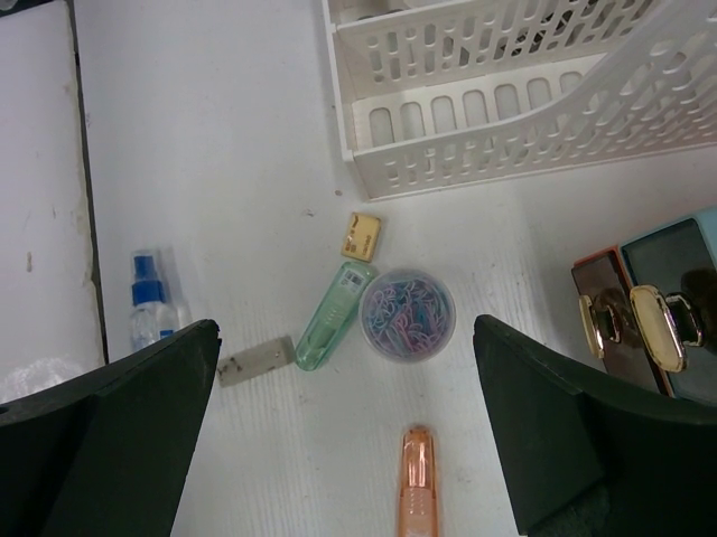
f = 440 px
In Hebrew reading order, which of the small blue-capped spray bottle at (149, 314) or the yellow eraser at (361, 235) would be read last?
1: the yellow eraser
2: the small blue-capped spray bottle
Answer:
2
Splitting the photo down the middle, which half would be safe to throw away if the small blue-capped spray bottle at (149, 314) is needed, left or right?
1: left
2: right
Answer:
2
